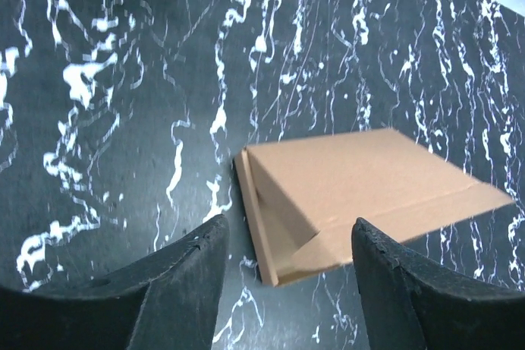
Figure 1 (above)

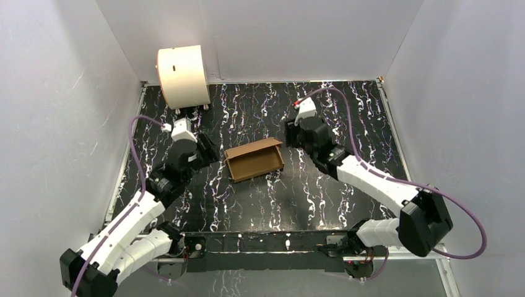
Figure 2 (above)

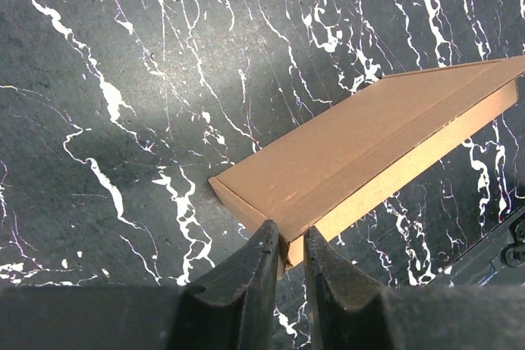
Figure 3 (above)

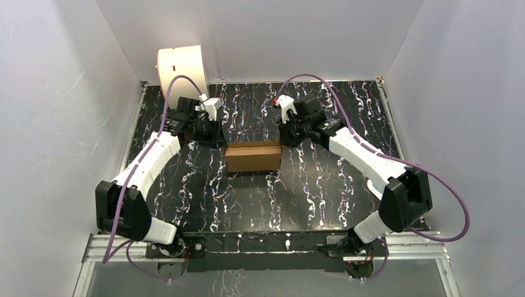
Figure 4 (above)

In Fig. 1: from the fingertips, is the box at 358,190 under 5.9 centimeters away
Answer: No
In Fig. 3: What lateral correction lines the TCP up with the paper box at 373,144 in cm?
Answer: right 5.1
